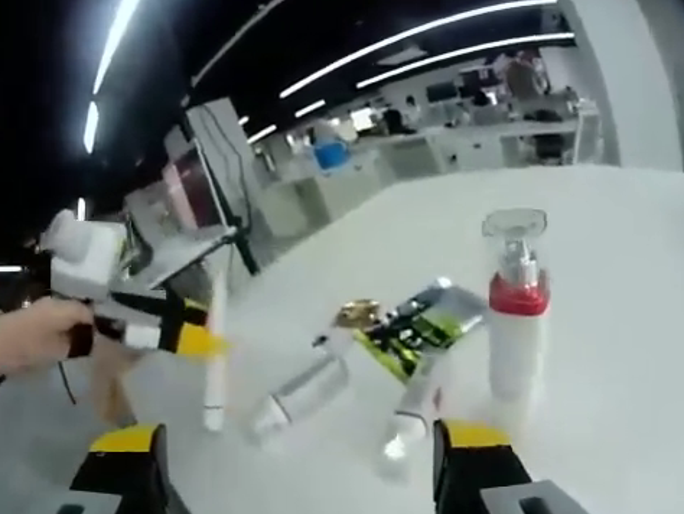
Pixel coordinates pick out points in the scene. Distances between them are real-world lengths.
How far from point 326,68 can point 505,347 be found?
5275 mm

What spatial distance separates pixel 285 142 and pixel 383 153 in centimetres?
328.2

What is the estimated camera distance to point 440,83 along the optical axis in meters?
4.124

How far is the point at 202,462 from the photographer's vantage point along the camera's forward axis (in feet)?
0.815

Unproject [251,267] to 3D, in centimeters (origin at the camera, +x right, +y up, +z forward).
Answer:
(-28.1, -3.2, 93.1)

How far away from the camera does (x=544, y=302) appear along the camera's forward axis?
0.475 ft

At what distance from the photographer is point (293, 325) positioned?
1.549ft

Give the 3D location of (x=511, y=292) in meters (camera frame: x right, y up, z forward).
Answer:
(0.098, -0.017, 0.155)

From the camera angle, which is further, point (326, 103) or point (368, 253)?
point (326, 103)

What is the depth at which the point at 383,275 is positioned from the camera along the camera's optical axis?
53.7 centimetres

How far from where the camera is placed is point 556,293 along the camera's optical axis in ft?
1.054

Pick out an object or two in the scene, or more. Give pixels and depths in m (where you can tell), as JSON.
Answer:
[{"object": "smaller white tube", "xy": [409, 415], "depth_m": 0.218}, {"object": "red collar", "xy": [517, 295], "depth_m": 0.152}, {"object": "crumpled gold wrapper", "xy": [351, 315], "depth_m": 0.444}, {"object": "clear cylindrical bottle", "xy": [302, 389]}, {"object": "green-and-black foil sachet", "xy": [417, 332], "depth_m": 0.354}]

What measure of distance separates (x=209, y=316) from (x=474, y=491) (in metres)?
0.282

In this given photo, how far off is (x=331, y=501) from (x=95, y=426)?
474 mm

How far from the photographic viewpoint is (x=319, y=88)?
459.3cm

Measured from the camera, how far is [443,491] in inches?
2.82

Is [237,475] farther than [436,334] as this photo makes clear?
No

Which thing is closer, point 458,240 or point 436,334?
point 436,334
